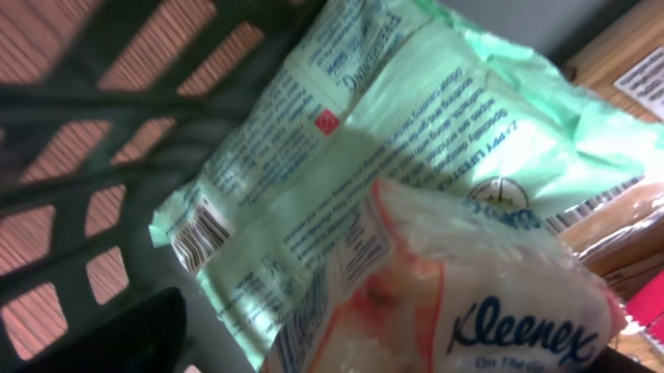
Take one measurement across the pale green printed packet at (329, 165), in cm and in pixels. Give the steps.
Real size ≈ 12.2 cm
Endpoints: (172, 243), (545, 59)
Size in the image = √((545 − 172)² + (243 − 59)²) = 416 px
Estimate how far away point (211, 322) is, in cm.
13.5
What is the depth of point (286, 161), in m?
0.094
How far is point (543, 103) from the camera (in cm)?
7.2
